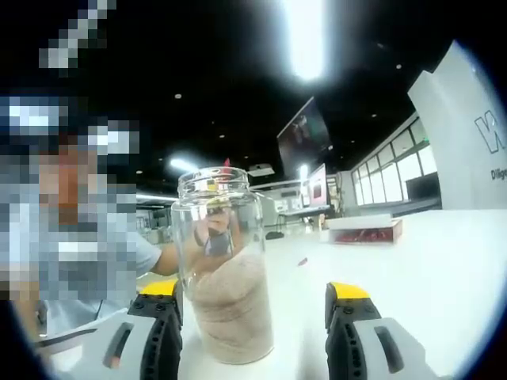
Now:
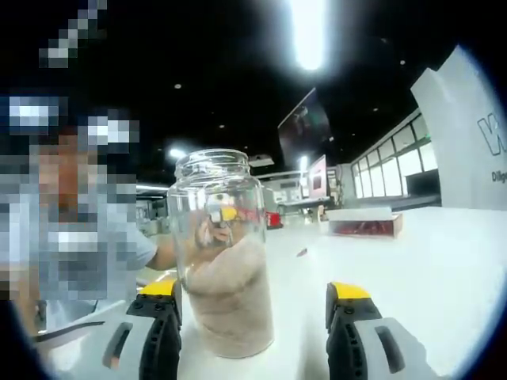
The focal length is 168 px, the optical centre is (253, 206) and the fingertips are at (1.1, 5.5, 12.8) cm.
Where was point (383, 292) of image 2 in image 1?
[383, 298]
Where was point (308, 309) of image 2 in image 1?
[308, 317]
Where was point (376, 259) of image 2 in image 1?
[375, 266]
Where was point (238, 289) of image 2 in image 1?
[239, 298]
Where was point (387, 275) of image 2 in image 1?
[386, 281]
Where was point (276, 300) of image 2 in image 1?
[277, 309]
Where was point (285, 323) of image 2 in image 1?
[286, 331]
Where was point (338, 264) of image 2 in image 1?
[338, 271]
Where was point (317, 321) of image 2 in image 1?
[316, 329]
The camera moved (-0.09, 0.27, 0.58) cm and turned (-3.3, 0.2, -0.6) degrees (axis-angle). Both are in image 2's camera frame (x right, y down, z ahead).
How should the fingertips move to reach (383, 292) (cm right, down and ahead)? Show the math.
Match in image 1: (383, 298)
Lens distortion: too large to triangulate
Depth ≈ 14.5 cm
Right of the camera ≈ 16.6 cm
Down from the camera ≈ 11.1 cm
From the fingertips = (right, down, depth) − fingertips = (16.6, 11.1, 14.5) − (1.1, 5.5, 12.8) = (15.5, 5.6, 1.7) cm
Between the fingers? no
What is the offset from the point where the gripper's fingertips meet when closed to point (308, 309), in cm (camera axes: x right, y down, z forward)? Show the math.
Match in image 1: (308, 317)
Lens distortion: too large to triangulate
Depth ≈ 16.2 cm
Right of the camera ≈ 6.4 cm
Down from the camera ≈ 12.1 cm
From the fingertips = (right, down, depth) − fingertips = (6.4, 12.1, 16.2) − (1.1, 5.5, 12.8) = (5.3, 6.6, 3.4) cm
Between the fingers? no
